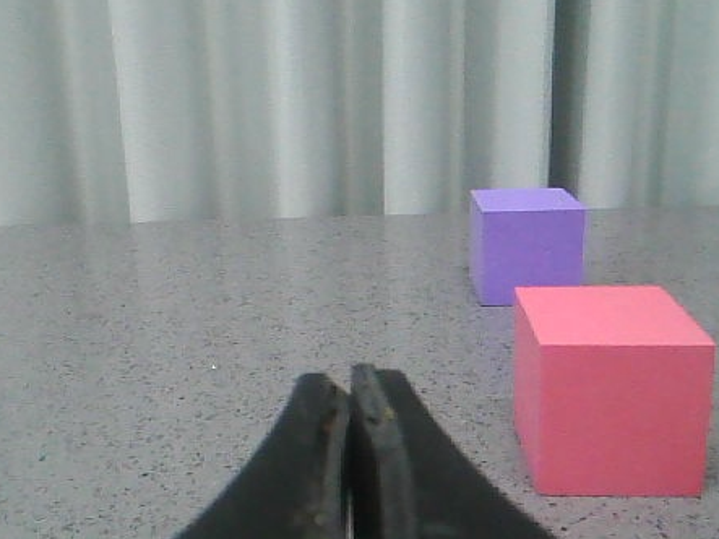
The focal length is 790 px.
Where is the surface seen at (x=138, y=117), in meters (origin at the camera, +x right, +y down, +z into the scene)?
(-0.193, -0.133, 0.691)

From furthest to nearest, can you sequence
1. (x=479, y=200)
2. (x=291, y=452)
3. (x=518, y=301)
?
1. (x=479, y=200)
2. (x=518, y=301)
3. (x=291, y=452)

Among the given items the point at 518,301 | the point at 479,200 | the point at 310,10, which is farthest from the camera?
the point at 310,10

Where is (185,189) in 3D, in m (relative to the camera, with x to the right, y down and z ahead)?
(-0.160, -0.074, 0.729)

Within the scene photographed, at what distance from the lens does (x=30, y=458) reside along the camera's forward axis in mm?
336

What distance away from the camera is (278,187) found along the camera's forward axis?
2.359 ft

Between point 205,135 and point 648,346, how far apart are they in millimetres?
527

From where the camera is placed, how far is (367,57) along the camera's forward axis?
0.707 m

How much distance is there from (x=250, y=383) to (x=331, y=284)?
0.154 metres

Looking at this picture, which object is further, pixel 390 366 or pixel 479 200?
pixel 479 200

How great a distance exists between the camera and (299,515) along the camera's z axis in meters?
0.079

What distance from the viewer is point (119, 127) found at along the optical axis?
0.710 m

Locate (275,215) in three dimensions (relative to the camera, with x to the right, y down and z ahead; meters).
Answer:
(-0.078, -0.050, 0.732)

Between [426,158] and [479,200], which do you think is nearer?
[479,200]

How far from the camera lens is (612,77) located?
68.5cm

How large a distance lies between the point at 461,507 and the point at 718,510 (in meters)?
0.248

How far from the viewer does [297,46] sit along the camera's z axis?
674 mm

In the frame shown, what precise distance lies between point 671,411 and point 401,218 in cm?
43.6

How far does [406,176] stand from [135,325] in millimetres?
313

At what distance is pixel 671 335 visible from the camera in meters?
0.287

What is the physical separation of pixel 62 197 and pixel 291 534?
724 millimetres

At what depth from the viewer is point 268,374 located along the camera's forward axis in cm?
40.7

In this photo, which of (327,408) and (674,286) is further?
(674,286)
